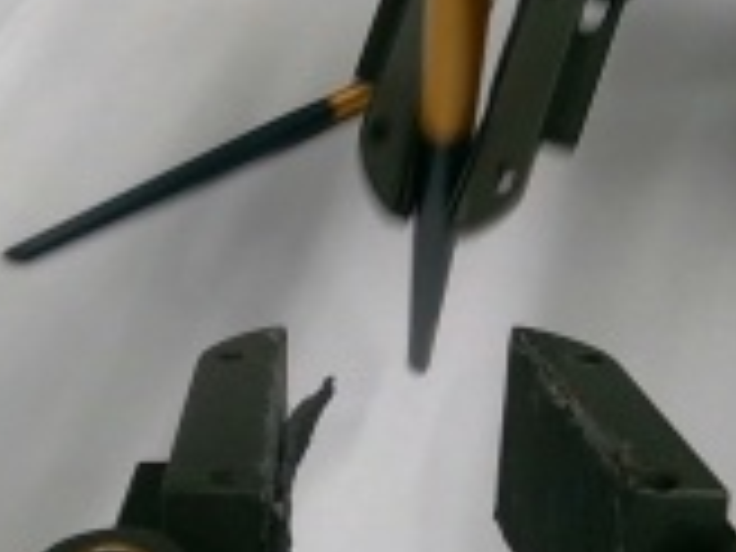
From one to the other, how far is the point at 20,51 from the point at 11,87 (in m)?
0.016

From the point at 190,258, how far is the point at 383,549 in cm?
9.7

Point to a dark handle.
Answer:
(433, 249)

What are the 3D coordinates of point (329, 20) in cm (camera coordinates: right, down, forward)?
(-1.3, -8.6, 33.6)

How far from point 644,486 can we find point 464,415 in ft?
0.602

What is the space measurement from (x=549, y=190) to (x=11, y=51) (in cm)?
17.4

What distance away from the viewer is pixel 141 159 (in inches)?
11.38

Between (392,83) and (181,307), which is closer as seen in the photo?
(392,83)

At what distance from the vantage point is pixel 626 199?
31.0cm

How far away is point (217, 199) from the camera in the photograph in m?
0.285

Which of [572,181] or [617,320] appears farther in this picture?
[572,181]

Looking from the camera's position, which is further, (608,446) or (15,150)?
(15,150)

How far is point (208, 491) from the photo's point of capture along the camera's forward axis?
7.3cm

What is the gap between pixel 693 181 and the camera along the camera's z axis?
31.9 centimetres

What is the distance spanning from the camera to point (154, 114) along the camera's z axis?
0.301 m

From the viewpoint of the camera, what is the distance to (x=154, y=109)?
0.302 m

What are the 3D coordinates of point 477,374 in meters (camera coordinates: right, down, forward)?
(0.029, 0.027, 0.264)

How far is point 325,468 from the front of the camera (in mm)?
241
